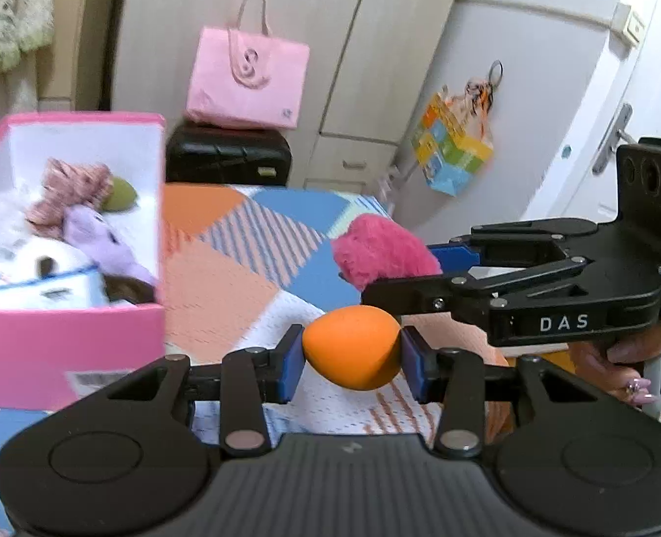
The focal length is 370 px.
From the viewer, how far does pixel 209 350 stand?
0.286 meters

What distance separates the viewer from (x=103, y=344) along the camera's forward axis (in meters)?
0.169

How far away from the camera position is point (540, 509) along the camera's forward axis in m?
0.040

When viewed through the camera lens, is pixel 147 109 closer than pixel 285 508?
No

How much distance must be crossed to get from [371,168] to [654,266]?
1.312m

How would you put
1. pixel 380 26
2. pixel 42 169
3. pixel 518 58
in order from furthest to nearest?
pixel 380 26, pixel 518 58, pixel 42 169

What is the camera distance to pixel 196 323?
0.993 ft

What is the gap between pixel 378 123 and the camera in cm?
124.9

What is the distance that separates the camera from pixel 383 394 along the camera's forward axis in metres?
0.301

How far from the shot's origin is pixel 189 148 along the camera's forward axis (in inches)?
34.02

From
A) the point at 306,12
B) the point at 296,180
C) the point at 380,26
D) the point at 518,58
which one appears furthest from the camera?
the point at 296,180

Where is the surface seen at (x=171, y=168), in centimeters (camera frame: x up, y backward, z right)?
(25.7, -87.8, -42.4)

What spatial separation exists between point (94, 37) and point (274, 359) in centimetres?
131.0

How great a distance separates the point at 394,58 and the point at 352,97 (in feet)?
0.672

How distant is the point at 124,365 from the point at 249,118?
0.867 meters

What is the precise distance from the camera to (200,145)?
34.47 inches

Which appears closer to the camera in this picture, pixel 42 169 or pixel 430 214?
pixel 42 169

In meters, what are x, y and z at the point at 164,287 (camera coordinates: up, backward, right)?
(-0.019, -0.321, -0.156)

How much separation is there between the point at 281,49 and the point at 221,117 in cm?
25.4

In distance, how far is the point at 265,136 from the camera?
98.3 cm

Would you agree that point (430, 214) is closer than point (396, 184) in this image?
Yes

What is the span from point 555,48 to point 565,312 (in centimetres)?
92.6

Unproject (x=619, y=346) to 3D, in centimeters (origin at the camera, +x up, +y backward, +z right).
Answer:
(-4.5, -14.8, 15.4)
